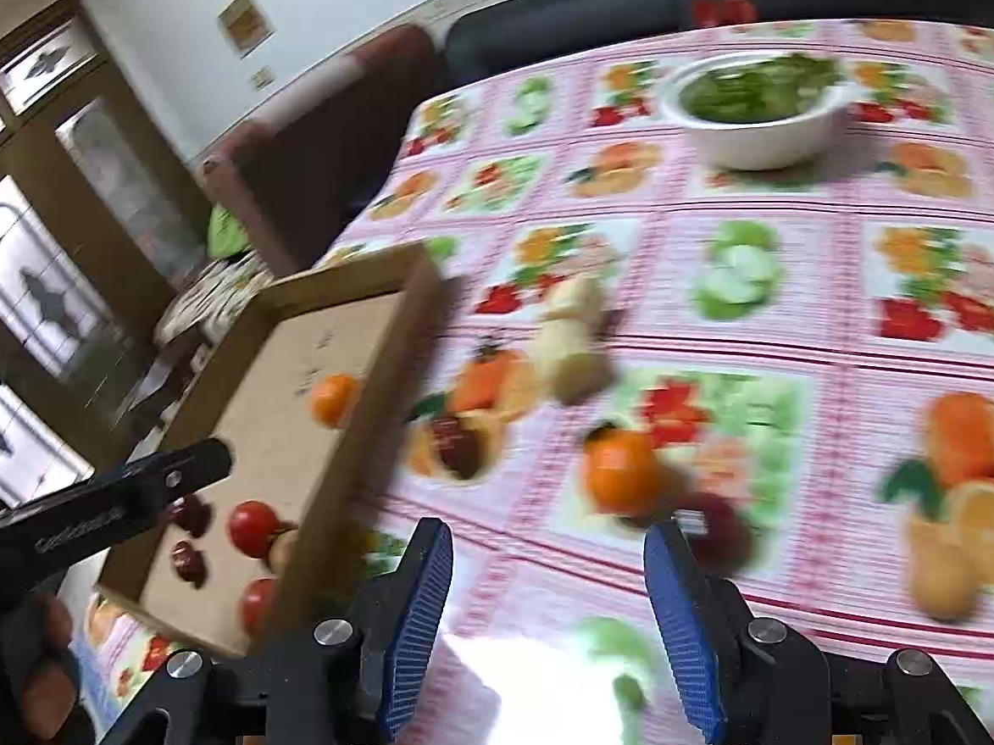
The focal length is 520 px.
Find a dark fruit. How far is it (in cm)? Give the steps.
Pixel: (455, 440)
Endpoints: (430, 424), (481, 467)
Size in the image = √((481 - 430)² + (467 - 424)²) = 67 px
Actual size ≈ 3.3 cm
Distance = focal length × actual size / size in the image = 520 × 3.3 / 67 = 25.6 cm
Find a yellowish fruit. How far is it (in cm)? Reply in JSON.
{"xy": [978, 512], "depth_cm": 14.3}
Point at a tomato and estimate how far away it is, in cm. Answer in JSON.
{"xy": [253, 524], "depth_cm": 24.7}
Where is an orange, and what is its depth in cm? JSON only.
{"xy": [333, 393], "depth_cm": 28.3}
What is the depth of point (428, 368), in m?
0.323
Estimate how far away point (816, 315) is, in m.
0.233
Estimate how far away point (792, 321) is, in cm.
23.7
